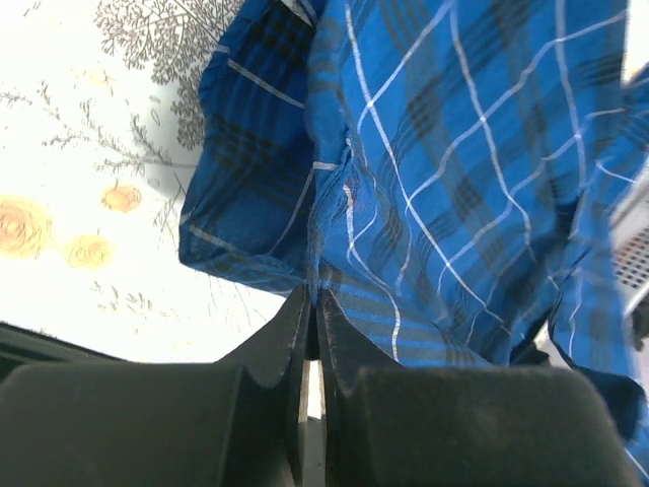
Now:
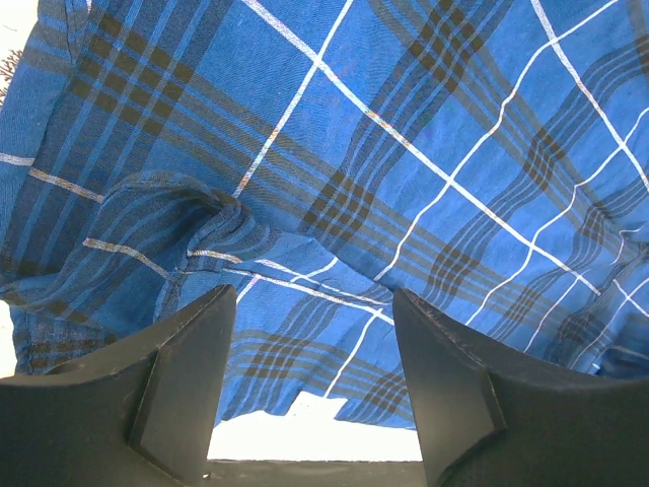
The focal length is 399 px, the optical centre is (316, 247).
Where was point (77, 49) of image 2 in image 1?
out of view
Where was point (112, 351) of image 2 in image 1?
on the gripper
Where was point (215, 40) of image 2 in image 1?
out of view
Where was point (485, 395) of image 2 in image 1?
on the gripper
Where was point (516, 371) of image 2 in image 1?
on the gripper
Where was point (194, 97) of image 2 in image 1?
out of view
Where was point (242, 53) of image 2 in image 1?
out of view
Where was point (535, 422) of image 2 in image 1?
on the gripper
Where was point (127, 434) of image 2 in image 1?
on the gripper
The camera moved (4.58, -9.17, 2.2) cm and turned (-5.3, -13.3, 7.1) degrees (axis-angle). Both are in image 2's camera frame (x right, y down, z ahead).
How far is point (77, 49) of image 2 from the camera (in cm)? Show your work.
Match in image 1: out of view, so can't triangulate
Estimated depth ~ 14.6 cm
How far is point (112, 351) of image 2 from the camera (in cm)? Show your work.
Match in image 1: it moves with the camera, so can't triangulate
Estimated depth ~ 8.5 cm
